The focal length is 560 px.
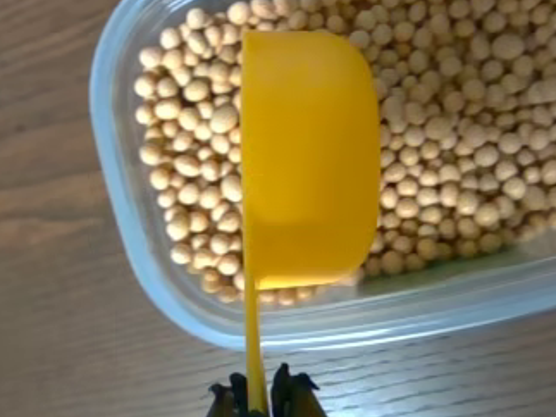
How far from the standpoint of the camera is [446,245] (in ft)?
0.558

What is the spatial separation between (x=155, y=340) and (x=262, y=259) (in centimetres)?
15.5

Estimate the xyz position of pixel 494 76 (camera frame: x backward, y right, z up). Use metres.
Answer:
(-0.172, 0.065, 0.039)

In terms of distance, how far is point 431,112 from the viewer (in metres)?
0.175

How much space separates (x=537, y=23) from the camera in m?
0.169

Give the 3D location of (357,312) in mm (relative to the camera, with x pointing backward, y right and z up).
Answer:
(-158, 22, -29)

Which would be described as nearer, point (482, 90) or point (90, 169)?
point (482, 90)

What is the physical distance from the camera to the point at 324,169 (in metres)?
0.114

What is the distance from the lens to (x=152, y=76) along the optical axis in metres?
0.173

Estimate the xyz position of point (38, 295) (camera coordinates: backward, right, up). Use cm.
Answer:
(-26.2, -11.6, -4.2)

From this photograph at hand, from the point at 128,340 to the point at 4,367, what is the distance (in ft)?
0.244

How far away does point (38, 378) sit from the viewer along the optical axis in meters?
0.266

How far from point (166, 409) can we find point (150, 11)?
17.4cm

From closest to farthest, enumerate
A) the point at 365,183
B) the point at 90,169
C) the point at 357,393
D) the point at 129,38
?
the point at 365,183
the point at 129,38
the point at 357,393
the point at 90,169

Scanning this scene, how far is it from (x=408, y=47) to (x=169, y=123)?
79 millimetres

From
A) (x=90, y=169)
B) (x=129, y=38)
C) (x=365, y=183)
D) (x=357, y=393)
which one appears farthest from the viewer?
(x=90, y=169)

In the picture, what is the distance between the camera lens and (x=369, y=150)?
118 mm

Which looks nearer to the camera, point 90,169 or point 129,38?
point 129,38

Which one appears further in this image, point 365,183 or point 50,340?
point 50,340

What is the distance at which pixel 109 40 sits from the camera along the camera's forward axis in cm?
16.3

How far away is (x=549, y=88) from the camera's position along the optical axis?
16.5 cm

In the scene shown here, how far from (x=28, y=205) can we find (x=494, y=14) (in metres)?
0.211

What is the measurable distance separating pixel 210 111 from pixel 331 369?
0.120 meters
